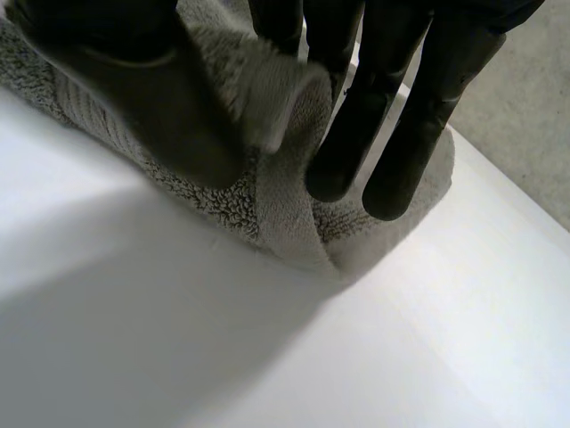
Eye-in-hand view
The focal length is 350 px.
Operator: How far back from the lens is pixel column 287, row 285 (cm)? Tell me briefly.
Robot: From where the picture was taken, pixel column 287, row 285 is about 14.9 centimetres away.
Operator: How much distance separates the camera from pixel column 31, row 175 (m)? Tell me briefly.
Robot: The range from the camera to pixel column 31, row 175 is 0.121 metres.
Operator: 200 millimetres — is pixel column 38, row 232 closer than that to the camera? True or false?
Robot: true
